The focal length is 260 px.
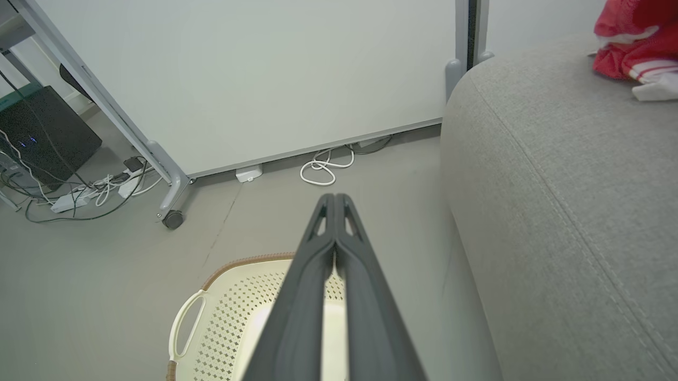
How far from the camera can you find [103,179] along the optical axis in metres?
1.261

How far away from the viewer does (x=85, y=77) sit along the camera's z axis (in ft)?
2.239

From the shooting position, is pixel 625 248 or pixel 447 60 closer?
pixel 625 248

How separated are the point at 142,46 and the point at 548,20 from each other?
39.23 inches

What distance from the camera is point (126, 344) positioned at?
0.604m

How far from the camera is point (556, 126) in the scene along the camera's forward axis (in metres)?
0.244

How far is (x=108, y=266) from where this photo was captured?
822mm

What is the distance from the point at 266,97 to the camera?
73.3cm

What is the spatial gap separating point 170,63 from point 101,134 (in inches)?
74.64

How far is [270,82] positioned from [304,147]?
8.98 inches

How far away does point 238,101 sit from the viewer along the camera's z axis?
744 millimetres

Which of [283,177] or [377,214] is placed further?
[283,177]

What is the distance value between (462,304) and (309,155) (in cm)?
67.4

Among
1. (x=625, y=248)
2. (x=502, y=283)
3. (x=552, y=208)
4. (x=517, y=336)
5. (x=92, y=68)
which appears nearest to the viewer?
(x=625, y=248)

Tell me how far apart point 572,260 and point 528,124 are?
0.487 ft

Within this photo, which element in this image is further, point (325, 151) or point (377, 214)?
point (325, 151)

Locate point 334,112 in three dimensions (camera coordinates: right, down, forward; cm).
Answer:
(-1.3, -22.9, 76.5)

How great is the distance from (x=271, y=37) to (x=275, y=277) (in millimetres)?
557

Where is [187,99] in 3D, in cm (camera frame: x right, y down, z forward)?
(-43.8, -26.4, 73.8)

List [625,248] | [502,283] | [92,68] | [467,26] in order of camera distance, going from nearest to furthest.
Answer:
[625,248] < [502,283] < [467,26] < [92,68]

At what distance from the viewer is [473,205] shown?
0.332 m

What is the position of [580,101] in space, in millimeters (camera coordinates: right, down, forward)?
(239, -88, 248)

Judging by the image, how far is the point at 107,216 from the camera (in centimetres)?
104.0
